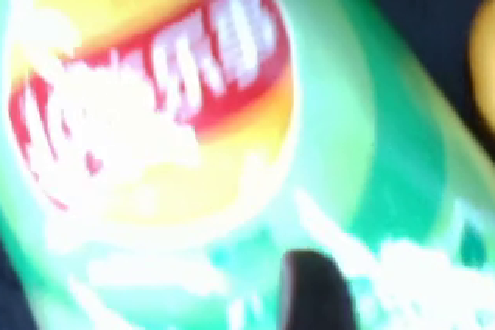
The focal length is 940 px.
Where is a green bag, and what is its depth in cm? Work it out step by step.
Position in the image: (182, 105)
Opposite edges: (25, 289), (393, 32)
Apparent span = √((393 - 25)² + (289 - 32)²) = 449 px
Real span ≈ 10.7 cm
Depth = focal length · real span / apparent span = 940 · 10.7 / 449 = 22.4 cm
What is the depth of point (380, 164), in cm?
20.8
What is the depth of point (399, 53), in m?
0.225
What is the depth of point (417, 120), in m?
0.215
